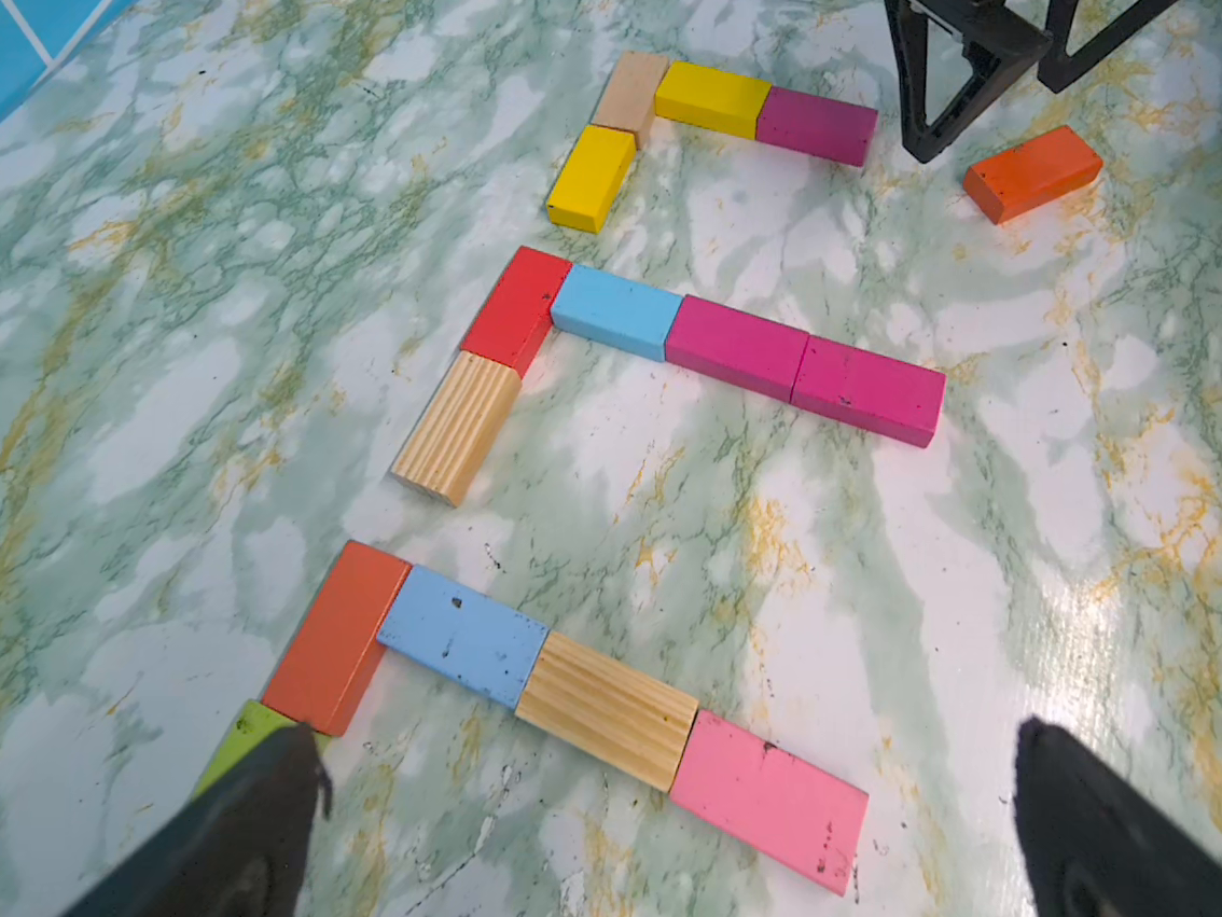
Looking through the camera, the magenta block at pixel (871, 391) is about 30.9 centimeters away.
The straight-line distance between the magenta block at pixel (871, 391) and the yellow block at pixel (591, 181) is 17.5 centimeters.
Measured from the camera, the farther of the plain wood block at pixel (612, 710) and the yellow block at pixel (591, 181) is the yellow block.
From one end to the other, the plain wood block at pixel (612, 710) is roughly 5.9 centimeters.
